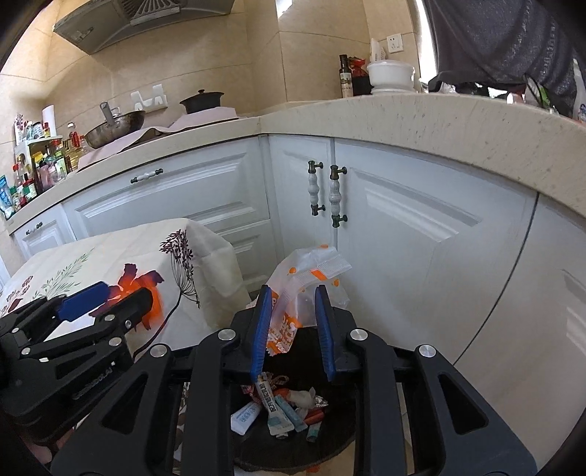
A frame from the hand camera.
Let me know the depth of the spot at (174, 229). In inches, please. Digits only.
14.8

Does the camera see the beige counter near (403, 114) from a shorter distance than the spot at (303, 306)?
no

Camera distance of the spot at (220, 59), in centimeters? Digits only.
91.2

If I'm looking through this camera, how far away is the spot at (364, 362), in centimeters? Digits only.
6.2

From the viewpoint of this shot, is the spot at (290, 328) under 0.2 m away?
yes

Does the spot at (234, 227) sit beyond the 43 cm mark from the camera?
yes

